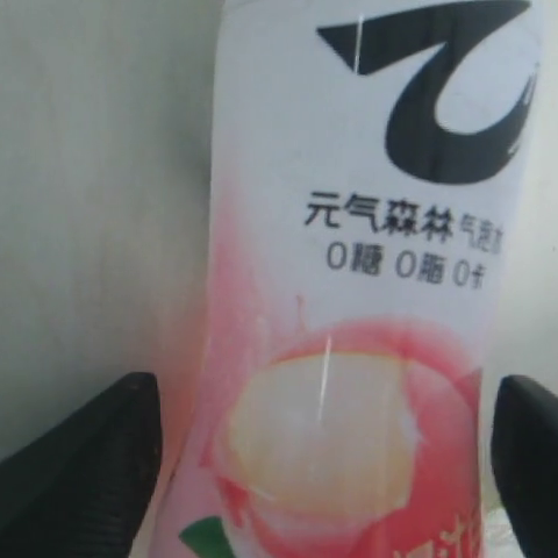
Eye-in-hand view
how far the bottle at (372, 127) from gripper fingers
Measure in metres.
0.062
